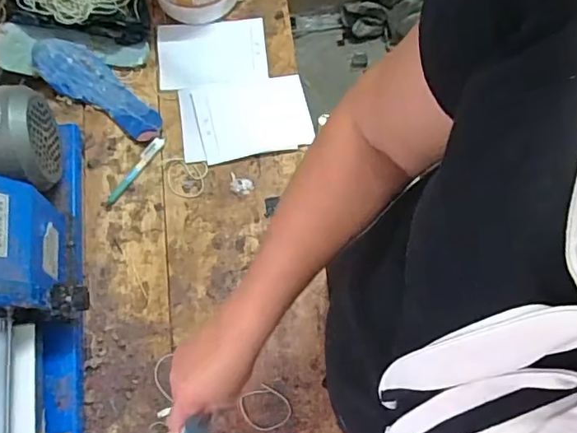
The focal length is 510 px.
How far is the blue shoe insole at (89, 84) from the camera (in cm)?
82.2
